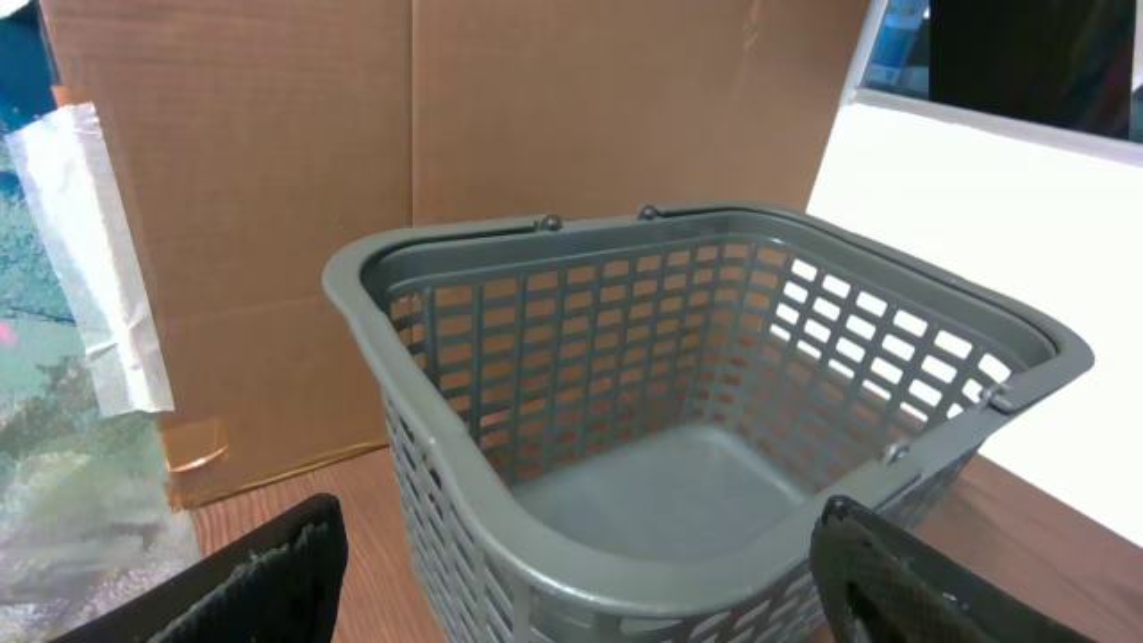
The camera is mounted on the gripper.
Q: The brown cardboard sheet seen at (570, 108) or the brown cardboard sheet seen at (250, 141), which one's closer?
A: brown cardboard sheet seen at (250, 141)
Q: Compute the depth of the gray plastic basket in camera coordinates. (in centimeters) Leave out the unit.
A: 58.7
